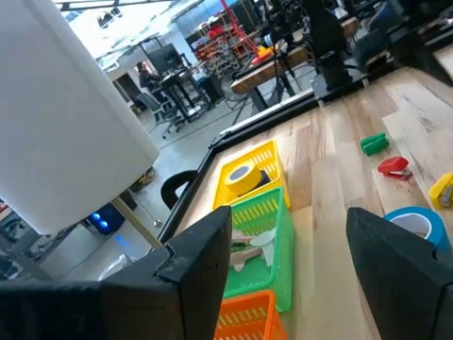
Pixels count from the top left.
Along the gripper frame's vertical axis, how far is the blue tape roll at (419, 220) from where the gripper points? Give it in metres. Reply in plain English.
The up/down move of the end effector in its own frame that lines it up with the blue tape roll at (419, 220) is 0.082 metres down.

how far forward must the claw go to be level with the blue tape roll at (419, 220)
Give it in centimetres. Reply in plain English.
For the fingertips to be even with the blue tape roll at (419, 220), the arm must advance 15.4 centimetres.

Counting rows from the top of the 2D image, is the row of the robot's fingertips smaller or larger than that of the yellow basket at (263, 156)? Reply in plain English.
The row number is larger for the robot's fingertips.

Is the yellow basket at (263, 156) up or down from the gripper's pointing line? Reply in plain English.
In the gripper's frame, the vertical direction toward the yellow basket at (263, 156) is down.

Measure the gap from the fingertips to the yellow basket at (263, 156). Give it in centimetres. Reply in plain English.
The yellow basket at (263, 156) lies roughly 44.5 centimetres from the fingertips.

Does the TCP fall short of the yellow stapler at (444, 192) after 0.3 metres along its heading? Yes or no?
No.

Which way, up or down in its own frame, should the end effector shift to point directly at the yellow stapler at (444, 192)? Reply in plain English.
For pointing at the yellow stapler at (444, 192), the required vertical shift in the gripper's frame is down.

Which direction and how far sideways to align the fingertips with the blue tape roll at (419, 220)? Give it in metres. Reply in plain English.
The arm's lateral step to align the jaws with the blue tape roll at (419, 220) is 0.130 metres to the right.

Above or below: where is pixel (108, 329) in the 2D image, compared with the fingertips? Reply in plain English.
In the 2D image, pixel (108, 329) is below the fingertips.

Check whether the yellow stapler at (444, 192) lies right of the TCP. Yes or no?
Yes.

